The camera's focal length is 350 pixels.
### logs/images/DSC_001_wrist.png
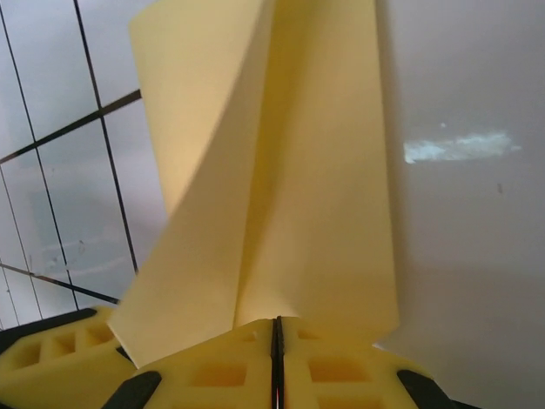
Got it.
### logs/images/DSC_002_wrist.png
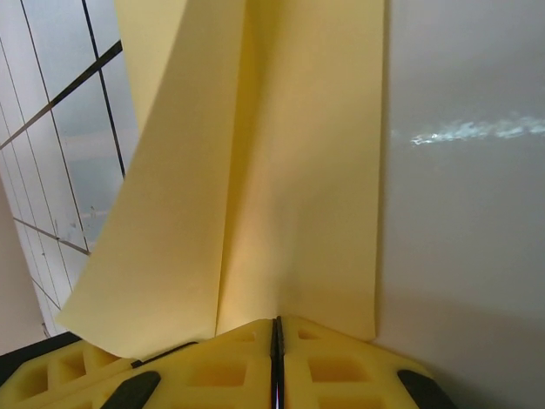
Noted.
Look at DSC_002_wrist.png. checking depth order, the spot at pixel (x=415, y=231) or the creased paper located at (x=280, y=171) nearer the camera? spot at pixel (x=415, y=231)
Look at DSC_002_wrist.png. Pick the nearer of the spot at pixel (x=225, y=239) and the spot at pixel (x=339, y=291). spot at pixel (x=339, y=291)
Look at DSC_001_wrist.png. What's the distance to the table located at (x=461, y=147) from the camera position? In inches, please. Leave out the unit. 2.8
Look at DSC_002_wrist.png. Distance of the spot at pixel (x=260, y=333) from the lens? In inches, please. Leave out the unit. 3.2
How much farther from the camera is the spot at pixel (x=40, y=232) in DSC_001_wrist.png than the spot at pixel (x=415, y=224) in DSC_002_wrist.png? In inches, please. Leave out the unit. 7.8
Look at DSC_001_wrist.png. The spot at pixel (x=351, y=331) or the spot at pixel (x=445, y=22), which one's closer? spot at pixel (x=445, y=22)
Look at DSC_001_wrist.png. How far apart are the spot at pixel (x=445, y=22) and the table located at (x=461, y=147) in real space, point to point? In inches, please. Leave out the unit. 1.0
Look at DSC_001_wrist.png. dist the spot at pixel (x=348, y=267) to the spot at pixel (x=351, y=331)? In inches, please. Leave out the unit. 0.7
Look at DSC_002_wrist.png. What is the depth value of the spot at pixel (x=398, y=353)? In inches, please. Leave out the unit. 2.8
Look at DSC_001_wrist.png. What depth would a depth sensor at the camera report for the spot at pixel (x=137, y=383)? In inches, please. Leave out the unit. 2.3
